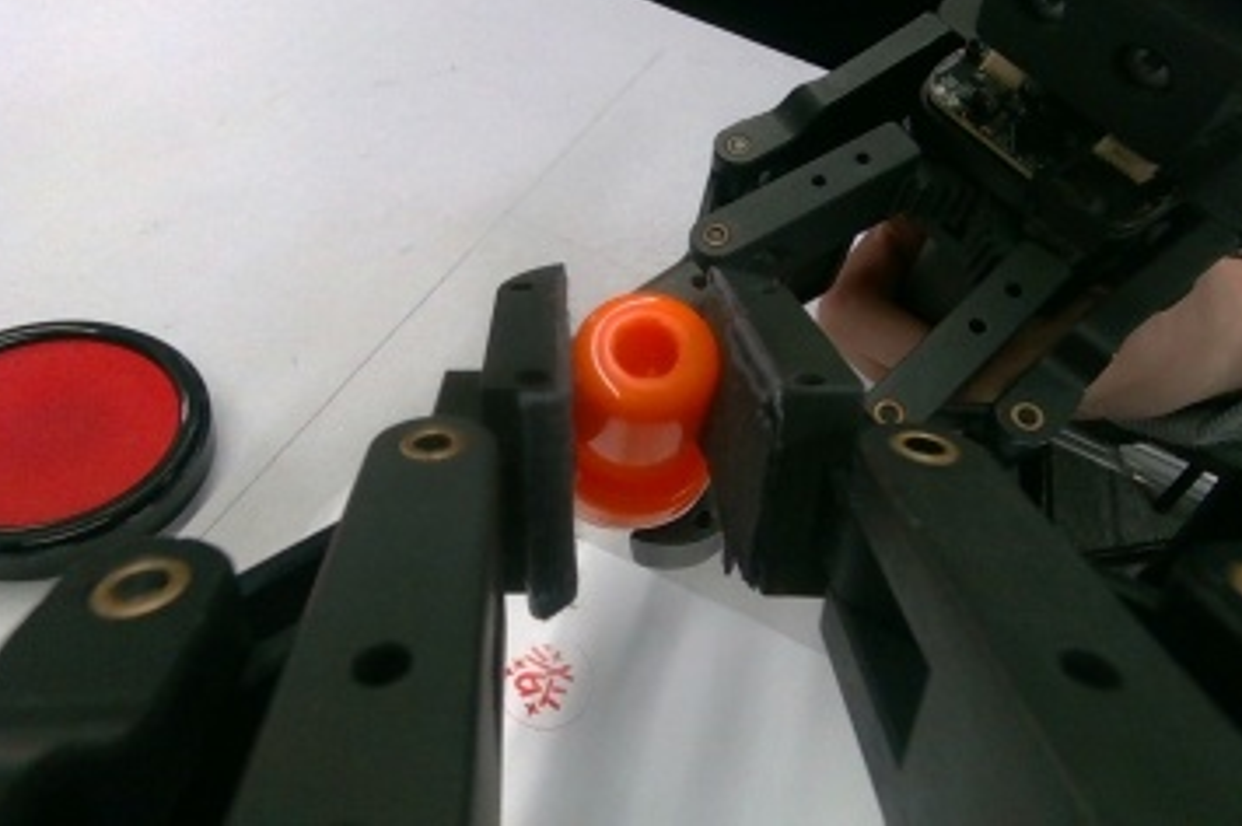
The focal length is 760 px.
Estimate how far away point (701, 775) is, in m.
0.168
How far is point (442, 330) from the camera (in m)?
0.240
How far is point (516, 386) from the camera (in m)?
0.081
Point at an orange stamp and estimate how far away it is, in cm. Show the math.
Pixel: (641, 411)
Endpoints: (648, 295), (648, 526)
Size in the image = 526 - 295 = 231 px
Actual size ≈ 3.2 cm
Distance from the camera = focal length × actual size / size in the image = 760 × 3.2 / 231 = 10.5 cm
